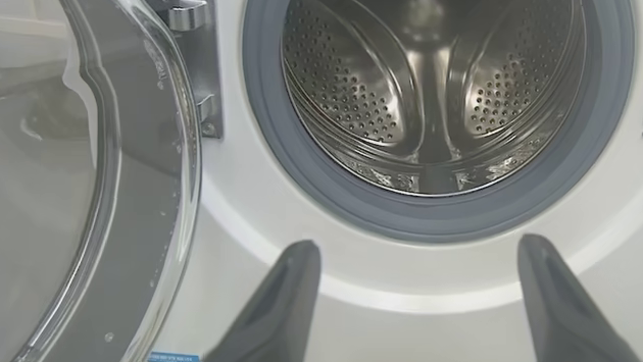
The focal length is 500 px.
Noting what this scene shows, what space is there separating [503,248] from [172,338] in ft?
1.163

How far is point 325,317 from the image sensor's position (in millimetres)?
527

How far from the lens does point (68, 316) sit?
0.341m

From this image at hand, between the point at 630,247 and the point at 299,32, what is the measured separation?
36.6cm

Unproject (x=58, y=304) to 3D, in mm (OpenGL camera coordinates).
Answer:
(-155, -74, -342)

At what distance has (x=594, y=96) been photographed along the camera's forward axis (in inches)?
15.41

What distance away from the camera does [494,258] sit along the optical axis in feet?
1.618

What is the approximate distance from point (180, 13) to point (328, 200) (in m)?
0.198

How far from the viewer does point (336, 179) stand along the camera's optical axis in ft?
1.570

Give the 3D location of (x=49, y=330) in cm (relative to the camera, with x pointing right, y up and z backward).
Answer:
(-15.8, -8.9, -33.8)

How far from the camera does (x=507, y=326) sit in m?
0.509

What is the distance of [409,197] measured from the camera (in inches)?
19.23

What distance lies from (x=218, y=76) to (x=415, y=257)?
0.819 ft

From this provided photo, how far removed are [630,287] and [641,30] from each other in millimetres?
261

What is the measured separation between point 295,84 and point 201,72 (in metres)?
0.075

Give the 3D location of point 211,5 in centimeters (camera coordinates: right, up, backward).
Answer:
(-8.0, 13.1, -39.5)

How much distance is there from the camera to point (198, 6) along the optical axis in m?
0.389

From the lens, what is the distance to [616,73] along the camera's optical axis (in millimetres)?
376
